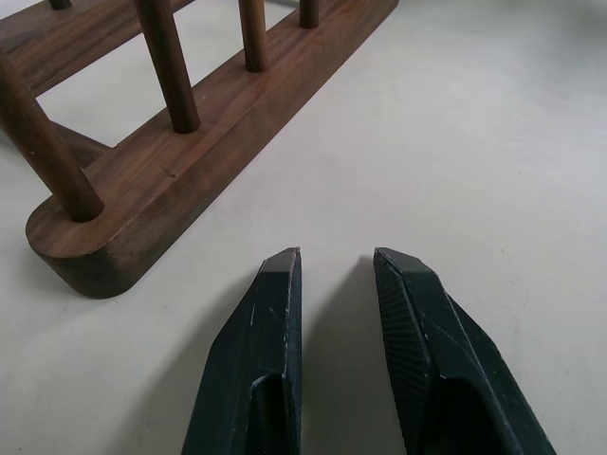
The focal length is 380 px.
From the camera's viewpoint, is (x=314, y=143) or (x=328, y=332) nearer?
(x=328, y=332)

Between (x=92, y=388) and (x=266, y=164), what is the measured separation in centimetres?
9.3

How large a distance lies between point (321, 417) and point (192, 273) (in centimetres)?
5.8

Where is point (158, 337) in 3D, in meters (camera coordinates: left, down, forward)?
(0.040, 0.030, 0.103)

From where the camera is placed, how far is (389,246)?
12.1 cm

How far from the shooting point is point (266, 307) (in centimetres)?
8.5

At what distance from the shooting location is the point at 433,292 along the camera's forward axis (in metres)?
0.08

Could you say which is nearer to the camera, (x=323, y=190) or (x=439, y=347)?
(x=439, y=347)

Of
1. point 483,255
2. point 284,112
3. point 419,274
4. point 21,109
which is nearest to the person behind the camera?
point 21,109

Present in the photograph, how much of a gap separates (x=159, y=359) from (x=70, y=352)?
2.5 cm

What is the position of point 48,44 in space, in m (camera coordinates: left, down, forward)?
(0.109, -0.079, 0.158)

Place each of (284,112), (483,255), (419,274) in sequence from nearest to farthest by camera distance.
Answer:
(419,274) < (483,255) < (284,112)

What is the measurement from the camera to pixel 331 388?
0.08 m

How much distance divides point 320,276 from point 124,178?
61 mm

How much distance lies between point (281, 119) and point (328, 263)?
0.07 meters

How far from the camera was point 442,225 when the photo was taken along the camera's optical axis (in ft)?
0.41

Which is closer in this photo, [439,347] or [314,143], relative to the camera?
[439,347]

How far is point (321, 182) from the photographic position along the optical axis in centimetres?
14.2

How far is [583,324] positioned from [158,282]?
4.64 inches

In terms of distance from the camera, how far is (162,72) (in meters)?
0.10

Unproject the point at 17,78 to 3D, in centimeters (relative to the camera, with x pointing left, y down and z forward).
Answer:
(5.1, -2.7, 6.6)

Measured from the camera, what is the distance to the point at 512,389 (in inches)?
2.58

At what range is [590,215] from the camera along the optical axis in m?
0.13
